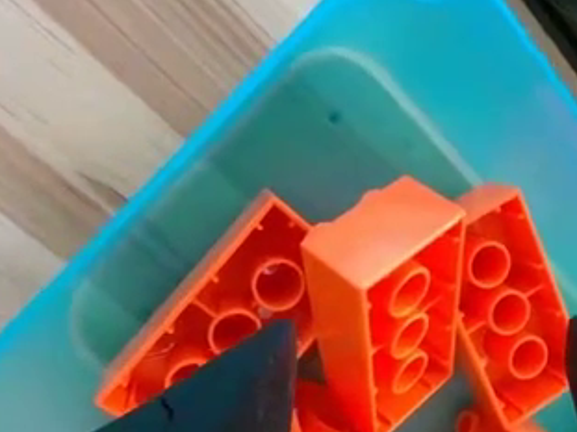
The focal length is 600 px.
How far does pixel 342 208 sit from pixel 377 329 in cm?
4.7

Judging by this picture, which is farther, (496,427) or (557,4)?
(496,427)

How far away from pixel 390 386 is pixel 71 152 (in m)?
0.100

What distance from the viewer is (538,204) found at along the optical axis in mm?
180

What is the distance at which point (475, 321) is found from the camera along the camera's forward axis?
6.40 inches

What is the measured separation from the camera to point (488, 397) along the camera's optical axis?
0.172 m

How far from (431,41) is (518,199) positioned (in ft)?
0.164

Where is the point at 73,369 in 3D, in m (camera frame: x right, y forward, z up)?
(-0.057, 0.171, -0.042)

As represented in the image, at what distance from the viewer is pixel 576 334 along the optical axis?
0.308 feet

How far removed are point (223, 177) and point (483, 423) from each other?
11.2 centimetres

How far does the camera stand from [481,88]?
0.170 metres

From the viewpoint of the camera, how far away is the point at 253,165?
17.0 centimetres

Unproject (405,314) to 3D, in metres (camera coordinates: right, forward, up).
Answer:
(0.027, 0.135, -0.023)

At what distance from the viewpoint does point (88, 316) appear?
16.9 cm

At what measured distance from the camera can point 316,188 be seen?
0.174 meters

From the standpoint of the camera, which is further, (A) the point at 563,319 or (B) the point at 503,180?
(B) the point at 503,180

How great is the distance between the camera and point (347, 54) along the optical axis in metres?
0.168

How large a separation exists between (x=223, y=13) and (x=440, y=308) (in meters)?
0.094

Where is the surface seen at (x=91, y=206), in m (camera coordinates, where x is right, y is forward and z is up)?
(-0.050, 0.165, 0.002)
